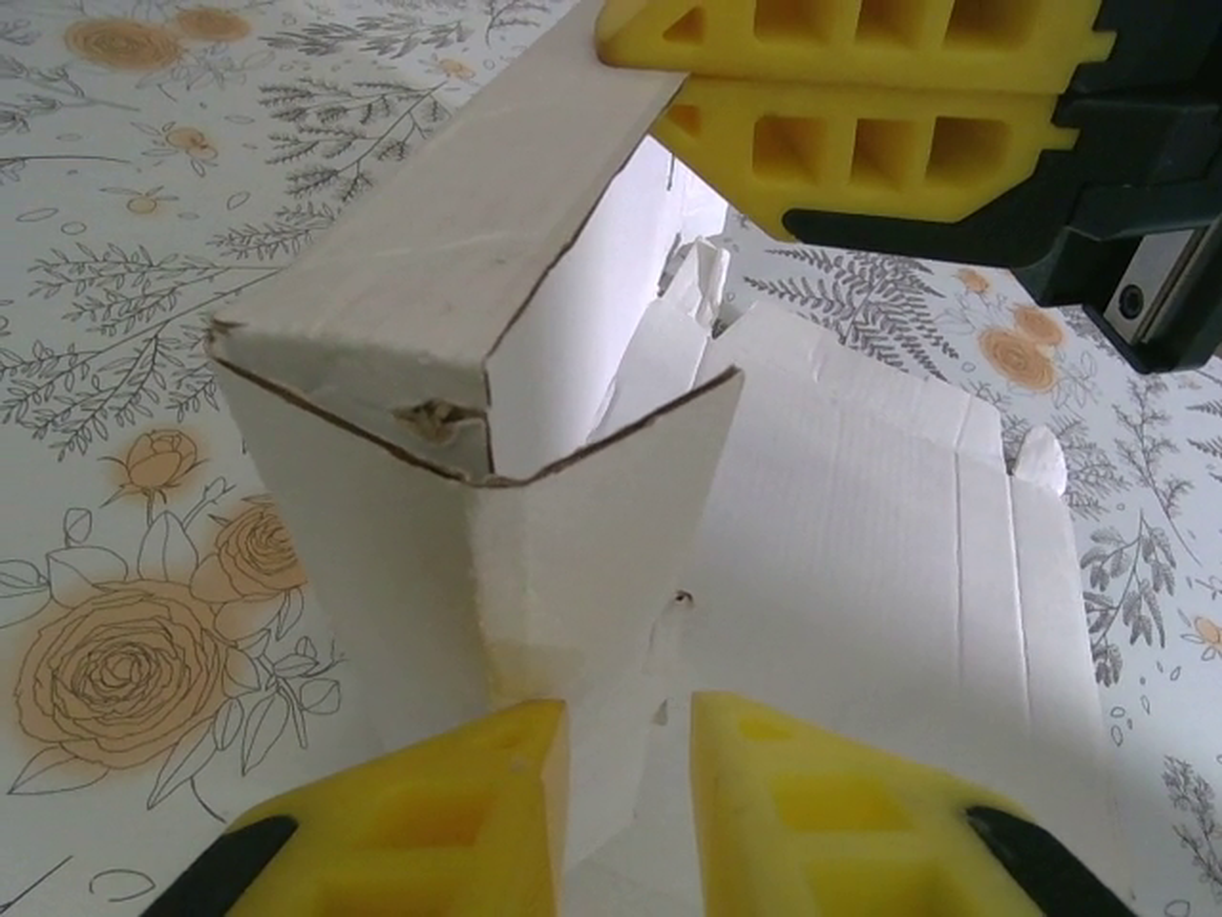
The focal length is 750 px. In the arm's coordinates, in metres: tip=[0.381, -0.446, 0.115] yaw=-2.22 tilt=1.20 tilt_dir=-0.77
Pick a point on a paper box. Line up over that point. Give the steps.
Paper box: at (417, 381)
Spot straight below the gripper: (511, 891)
Error right in the picture: about -0.031 m
Error up in the picture: about 0.009 m
Picture right, in the arm's axes = (cos(yaw), sin(yaw)) = (cos(-2.22), sin(-2.22)) = (-0.605, -0.797)
Picture up, in the arm's axes = (-sin(yaw), cos(yaw)) = (0.797, -0.605)
Move = error right * picture right + error up * picture up = -0.031 * (-0.605, -0.797) + 0.009 * (0.797, -0.605) = (0.026, 0.019) m
Goal = tip + move = (0.381, -0.446) + (0.026, 0.019) = (0.407, -0.427) m
Length of the move = sqrt(0.026^2 + 0.019^2) = 0.032 m
Lined up to begin with (within 0.02 m)? 0.032 >= 0.02, so no
